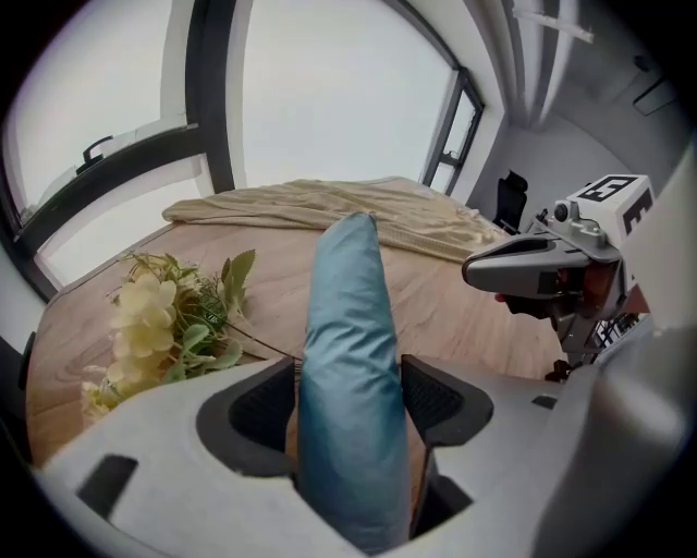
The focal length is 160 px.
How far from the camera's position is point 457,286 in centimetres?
22.8

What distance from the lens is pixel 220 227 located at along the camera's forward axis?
0.24 m

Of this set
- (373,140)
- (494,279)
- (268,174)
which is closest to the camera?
(494,279)

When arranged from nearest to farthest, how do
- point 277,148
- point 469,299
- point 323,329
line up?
point 323,329 → point 469,299 → point 277,148

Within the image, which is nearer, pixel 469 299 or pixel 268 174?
pixel 469 299

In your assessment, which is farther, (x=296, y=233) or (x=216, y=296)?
(x=296, y=233)

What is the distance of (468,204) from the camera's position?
1972 millimetres

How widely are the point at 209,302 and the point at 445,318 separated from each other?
0.823 ft

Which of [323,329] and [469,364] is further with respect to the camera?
[469,364]

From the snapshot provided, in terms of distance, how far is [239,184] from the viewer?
0.53 metres

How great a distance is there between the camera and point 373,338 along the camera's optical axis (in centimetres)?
7.7

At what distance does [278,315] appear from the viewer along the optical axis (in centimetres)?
15.4

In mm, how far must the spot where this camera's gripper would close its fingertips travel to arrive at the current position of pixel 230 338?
112

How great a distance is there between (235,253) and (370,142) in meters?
1.04

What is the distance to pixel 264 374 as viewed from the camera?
6.1cm

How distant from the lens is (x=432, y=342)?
6.26 inches

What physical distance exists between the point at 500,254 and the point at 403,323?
119 mm

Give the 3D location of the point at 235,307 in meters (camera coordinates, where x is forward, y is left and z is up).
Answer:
(0.131, 0.102, -0.028)

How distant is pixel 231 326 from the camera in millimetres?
128

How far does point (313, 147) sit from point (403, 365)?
0.90 m

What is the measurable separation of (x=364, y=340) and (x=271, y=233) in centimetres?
23.3

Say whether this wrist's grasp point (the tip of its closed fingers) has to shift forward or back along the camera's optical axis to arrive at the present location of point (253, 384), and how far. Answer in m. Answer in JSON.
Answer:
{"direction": "back", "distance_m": 0.058}

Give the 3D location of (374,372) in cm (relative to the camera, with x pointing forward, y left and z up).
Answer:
(6.7, -1.1, -4.2)

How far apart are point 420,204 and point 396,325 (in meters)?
0.41

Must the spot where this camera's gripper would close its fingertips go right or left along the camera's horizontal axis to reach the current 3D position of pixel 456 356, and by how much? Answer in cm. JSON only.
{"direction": "right", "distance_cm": 11.0}

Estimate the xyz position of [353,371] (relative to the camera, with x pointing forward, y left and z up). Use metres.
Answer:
(0.066, -0.002, -0.041)

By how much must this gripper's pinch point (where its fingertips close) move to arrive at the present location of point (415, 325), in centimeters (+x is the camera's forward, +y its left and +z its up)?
(6.1, -6.6, 0.0)
